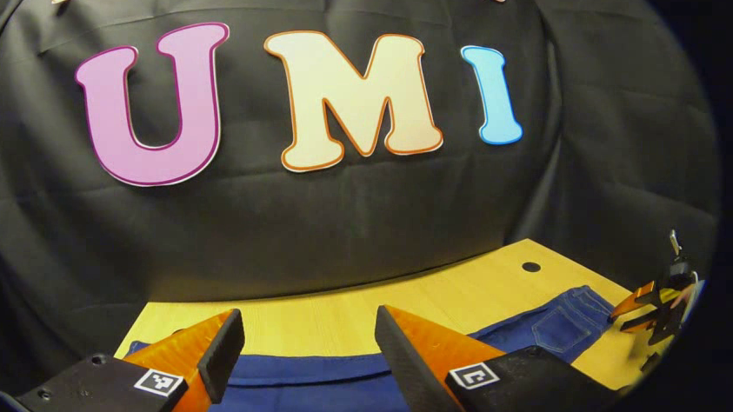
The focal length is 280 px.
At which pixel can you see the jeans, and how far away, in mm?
(326, 398), 297 mm

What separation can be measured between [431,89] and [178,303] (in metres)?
0.764

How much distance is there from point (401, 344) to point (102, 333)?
79.6 centimetres

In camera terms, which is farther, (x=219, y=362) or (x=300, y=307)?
(x=300, y=307)

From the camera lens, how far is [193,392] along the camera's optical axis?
5.9cm

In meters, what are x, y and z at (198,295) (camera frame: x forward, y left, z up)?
(0.494, 0.351, -0.230)

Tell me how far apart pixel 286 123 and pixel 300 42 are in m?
0.172

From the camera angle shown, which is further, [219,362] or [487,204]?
[487,204]

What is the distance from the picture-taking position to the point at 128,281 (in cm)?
41.6

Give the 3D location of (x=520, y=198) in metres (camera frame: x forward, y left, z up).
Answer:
(0.719, -0.450, 0.019)

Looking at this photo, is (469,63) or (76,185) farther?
(469,63)

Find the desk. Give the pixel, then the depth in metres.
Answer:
(317, 315), 0.513 metres

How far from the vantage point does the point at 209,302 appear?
20.22 inches

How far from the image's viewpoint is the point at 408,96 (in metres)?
0.496

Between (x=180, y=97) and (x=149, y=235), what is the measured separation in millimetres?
298

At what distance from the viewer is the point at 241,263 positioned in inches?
19.28

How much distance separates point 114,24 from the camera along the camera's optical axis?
0.231 metres

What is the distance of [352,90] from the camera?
456 mm

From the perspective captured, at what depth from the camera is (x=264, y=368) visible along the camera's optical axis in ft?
1.168
